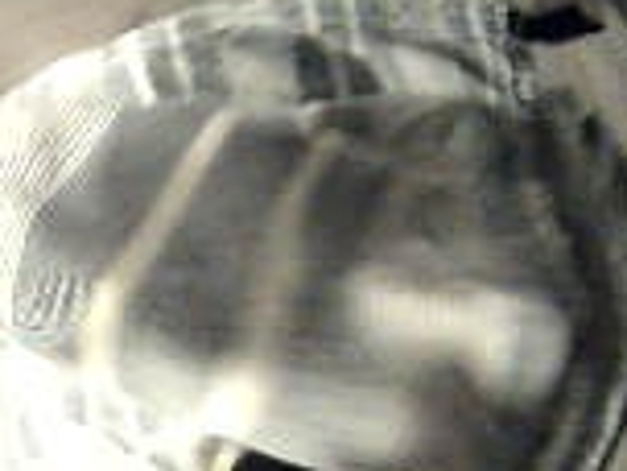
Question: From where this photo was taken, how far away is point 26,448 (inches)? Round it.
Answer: The depth is 3 in.

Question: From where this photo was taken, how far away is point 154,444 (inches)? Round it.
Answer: The depth is 3 in.

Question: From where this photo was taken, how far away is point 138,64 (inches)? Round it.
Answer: The depth is 4 in.

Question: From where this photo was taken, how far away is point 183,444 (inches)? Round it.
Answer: The depth is 3 in.

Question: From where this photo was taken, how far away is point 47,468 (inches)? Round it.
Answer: The depth is 3 in.

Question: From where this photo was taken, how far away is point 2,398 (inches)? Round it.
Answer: The depth is 3 in.

